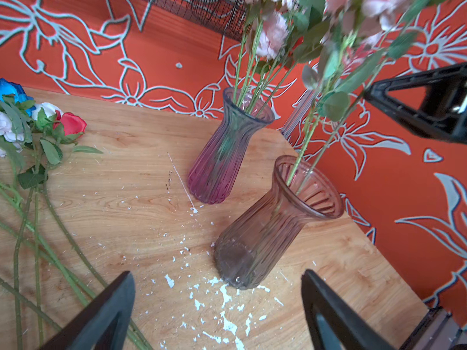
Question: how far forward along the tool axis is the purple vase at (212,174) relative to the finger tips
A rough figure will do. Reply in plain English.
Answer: Approximately 29 cm.

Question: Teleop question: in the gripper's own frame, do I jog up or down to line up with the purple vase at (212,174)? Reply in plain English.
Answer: Move the gripper down.

